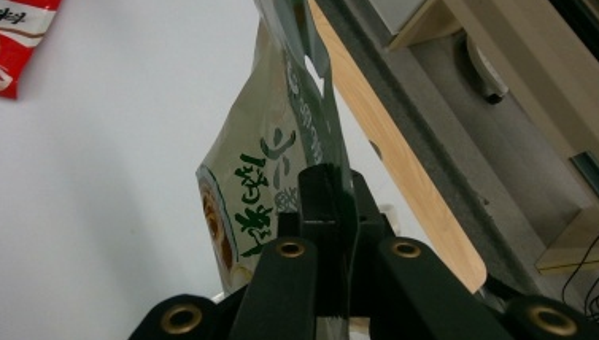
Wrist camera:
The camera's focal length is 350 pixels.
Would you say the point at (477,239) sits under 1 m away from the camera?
no
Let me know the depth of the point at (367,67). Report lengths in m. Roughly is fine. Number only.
1.52
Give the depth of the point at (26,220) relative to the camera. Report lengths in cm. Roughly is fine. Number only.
30
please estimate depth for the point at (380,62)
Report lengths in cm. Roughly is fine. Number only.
156
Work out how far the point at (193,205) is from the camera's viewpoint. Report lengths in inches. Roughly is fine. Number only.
14
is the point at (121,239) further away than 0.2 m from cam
yes
